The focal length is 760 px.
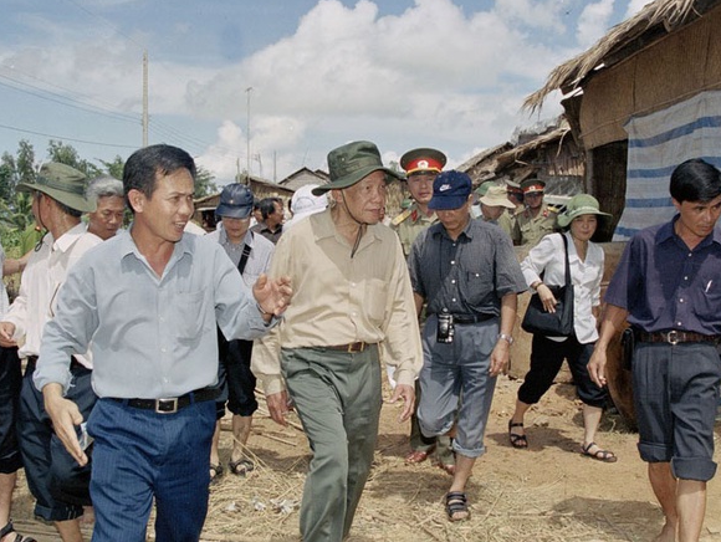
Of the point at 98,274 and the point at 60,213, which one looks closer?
the point at 98,274

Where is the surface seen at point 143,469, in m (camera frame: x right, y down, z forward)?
(-0.85, 0.78, 2.93)

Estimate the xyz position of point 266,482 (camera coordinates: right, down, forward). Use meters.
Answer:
(-0.68, 1.54, 5.46)

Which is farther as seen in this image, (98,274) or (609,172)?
(609,172)

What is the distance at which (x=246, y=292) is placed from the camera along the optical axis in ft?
10.6

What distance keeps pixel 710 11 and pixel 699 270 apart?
415 centimetres

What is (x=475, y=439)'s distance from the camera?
475 centimetres

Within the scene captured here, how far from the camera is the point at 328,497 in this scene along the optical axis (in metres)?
3.33

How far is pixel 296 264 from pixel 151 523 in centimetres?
213

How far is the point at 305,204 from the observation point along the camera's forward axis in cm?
630

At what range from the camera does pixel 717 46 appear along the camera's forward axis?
700 cm

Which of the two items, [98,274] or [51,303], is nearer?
[98,274]

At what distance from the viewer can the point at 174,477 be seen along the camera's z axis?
119 inches

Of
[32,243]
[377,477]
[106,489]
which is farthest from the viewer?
[32,243]

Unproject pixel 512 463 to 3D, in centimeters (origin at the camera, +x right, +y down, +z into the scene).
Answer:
(120, 152, 602)

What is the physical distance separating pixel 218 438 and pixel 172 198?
10.8 ft

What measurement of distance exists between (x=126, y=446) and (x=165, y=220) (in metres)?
0.90

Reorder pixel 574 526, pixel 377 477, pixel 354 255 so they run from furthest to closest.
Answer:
pixel 377 477 → pixel 574 526 → pixel 354 255

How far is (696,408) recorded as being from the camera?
12.5 feet

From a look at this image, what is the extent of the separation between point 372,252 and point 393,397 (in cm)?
72

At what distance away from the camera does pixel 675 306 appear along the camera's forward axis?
3903 mm

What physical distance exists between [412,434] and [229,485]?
1583 millimetres

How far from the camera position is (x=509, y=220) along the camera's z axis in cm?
892
